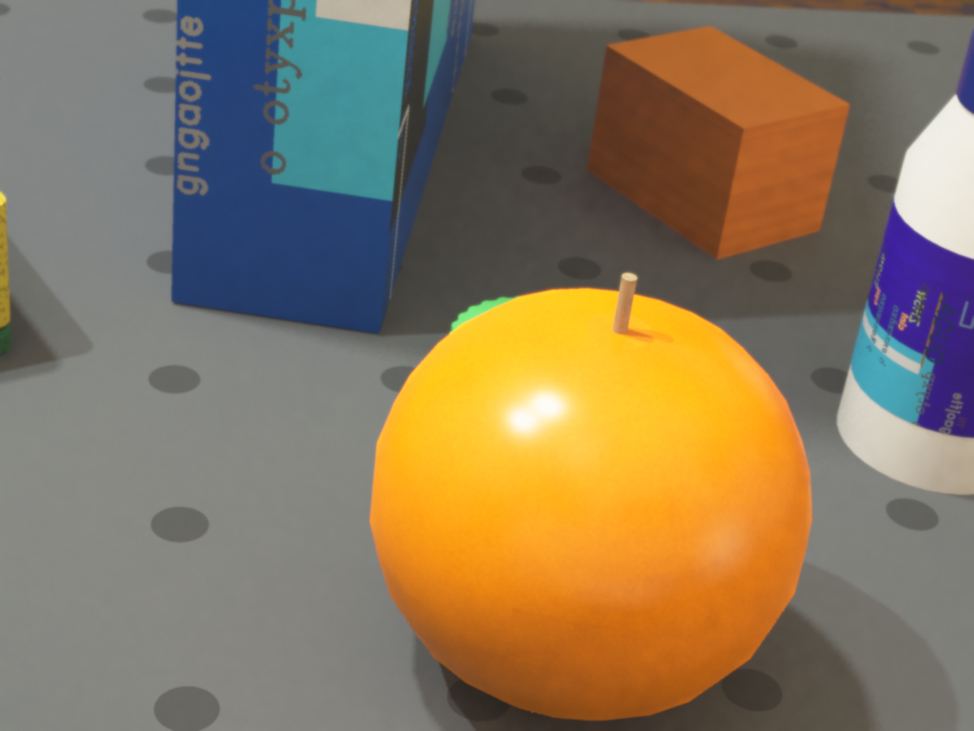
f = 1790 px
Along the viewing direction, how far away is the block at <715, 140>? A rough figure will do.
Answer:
18 inches
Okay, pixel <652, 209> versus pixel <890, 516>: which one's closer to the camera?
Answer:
pixel <890, 516>
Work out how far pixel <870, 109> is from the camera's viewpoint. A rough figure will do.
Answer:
22 inches
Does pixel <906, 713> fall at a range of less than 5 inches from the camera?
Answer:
no
